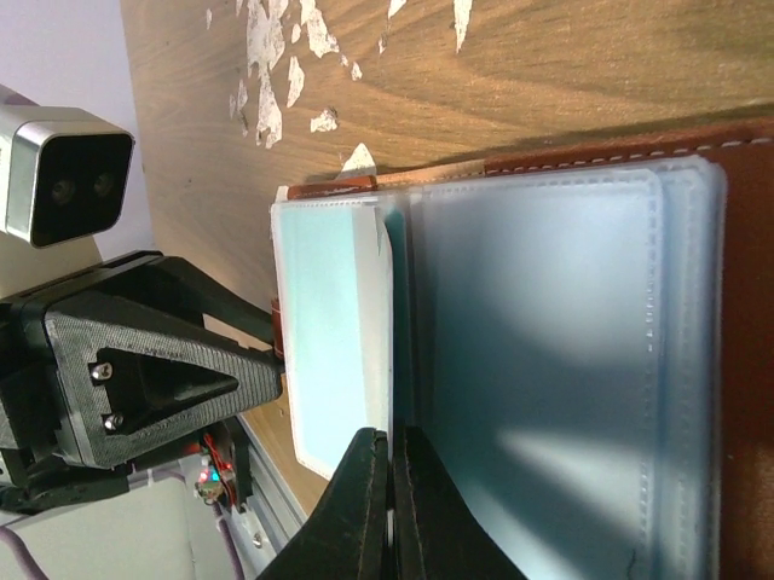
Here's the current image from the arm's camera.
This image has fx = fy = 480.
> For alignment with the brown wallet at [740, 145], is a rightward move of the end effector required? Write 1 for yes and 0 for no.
1
